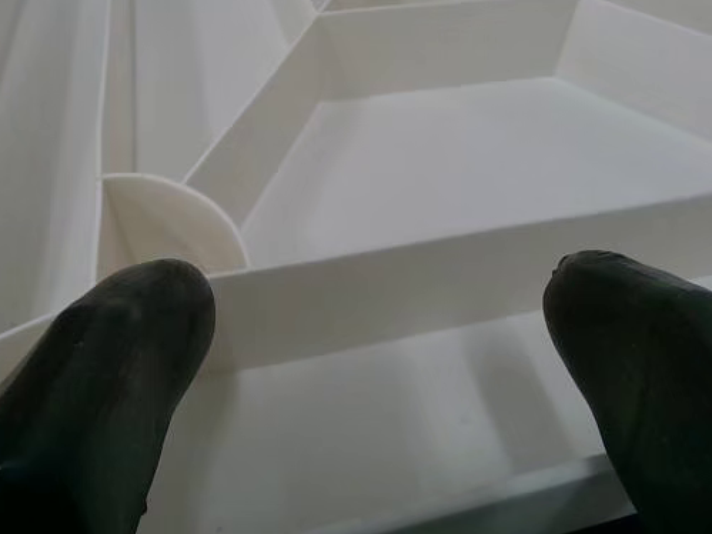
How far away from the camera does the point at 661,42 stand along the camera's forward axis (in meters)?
0.208

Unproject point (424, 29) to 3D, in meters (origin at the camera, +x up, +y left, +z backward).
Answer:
(0.085, -0.025, -0.205)

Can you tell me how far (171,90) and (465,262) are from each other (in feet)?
0.483

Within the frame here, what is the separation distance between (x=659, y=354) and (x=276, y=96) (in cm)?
13.3

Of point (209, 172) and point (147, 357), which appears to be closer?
point (147, 357)

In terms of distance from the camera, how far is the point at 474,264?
13.5 cm

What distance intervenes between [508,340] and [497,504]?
6.1 centimetres

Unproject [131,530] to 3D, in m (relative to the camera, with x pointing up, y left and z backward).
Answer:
(-0.033, 0.028, -0.073)

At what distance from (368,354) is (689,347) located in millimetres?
81

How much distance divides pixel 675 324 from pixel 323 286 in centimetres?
6.9

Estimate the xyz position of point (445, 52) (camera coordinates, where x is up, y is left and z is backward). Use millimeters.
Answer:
(80, -33, -212)

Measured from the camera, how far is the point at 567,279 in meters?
0.097

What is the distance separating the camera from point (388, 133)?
0.667ft

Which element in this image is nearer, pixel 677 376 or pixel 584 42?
pixel 677 376

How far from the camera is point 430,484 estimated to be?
12.1cm

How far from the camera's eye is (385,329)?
141mm

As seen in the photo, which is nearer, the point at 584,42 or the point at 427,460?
the point at 427,460

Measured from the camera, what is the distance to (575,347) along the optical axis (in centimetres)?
9.6

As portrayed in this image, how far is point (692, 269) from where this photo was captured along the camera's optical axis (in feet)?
0.517

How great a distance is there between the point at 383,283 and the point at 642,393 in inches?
2.43

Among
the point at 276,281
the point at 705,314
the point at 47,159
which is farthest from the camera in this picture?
the point at 47,159

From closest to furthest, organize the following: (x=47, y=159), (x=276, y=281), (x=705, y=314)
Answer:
1. (x=705, y=314)
2. (x=276, y=281)
3. (x=47, y=159)

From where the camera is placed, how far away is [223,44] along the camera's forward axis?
244mm
